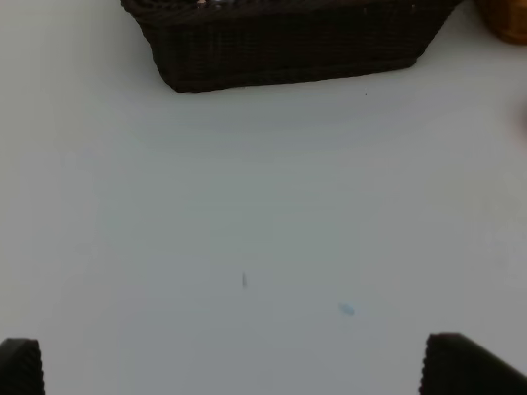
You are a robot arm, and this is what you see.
How big a vertical shift, in the gripper frame, aims the gripper at the dark basket seen at x=289, y=43?
=> 0.6 centimetres up
Give the depth of the dark basket seen at x=289, y=43 relative to the camera.
=> roughly 50.6 centimetres
quick check: the dark basket seen at x=289, y=43 left or right of the tool tip
=> right
